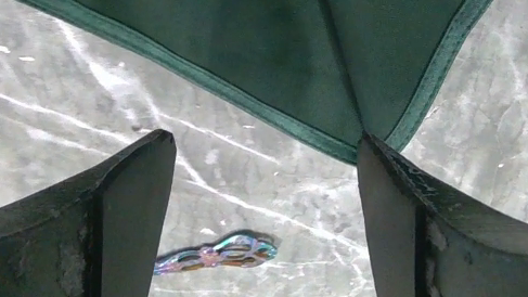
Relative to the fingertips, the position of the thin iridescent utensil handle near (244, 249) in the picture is lower.
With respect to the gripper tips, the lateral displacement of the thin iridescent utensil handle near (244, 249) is 14mm to the left.
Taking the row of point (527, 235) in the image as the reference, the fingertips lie above it.
